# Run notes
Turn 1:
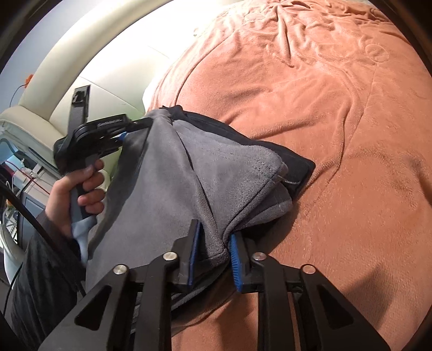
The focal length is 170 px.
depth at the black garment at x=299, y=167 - 12.3 cm.
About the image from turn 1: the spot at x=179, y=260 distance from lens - 7.8 cm.
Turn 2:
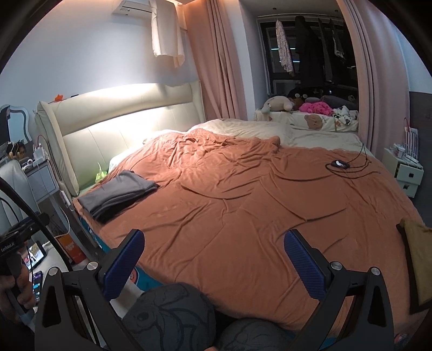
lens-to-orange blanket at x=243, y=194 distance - 42.1 cm.
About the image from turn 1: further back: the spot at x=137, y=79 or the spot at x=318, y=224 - The spot at x=137, y=79.
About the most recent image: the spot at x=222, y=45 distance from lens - 100.8 cm.
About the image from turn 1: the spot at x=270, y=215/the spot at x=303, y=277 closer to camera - The spot at x=303, y=277.
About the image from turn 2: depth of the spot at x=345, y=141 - 68.5 cm.
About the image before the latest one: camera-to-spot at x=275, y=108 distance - 18.4 cm.
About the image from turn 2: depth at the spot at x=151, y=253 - 28.9 cm.
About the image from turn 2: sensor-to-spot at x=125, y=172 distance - 54.3 cm.
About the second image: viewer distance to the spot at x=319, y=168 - 47.5 cm.
